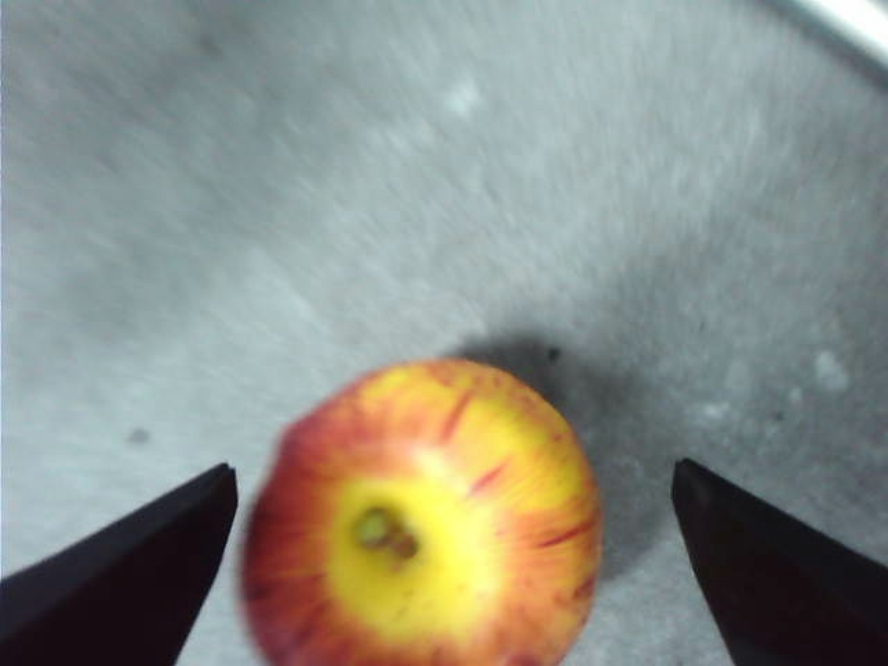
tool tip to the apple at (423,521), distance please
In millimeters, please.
Roughly 21 mm
